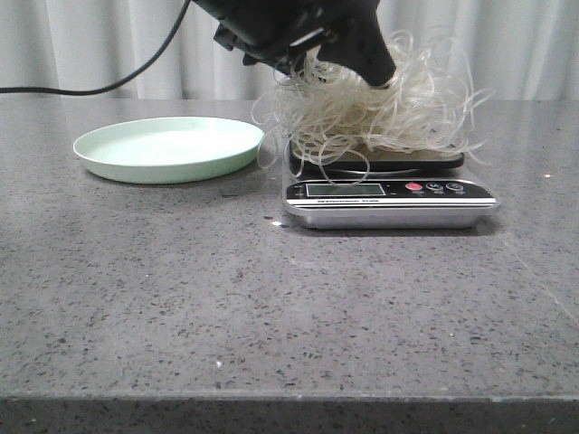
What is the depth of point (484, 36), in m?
0.789
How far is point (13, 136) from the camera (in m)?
0.800
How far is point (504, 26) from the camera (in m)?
0.787
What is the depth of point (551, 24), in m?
0.712
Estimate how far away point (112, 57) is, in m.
0.794
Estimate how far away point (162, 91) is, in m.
0.765
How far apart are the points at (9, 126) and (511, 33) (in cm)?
90.5
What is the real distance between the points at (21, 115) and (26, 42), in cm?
12.6
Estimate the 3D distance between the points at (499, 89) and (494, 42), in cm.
8.3
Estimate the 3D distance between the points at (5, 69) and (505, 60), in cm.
87.5
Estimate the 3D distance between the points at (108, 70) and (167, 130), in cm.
34.1
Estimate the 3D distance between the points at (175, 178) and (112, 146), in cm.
15.4
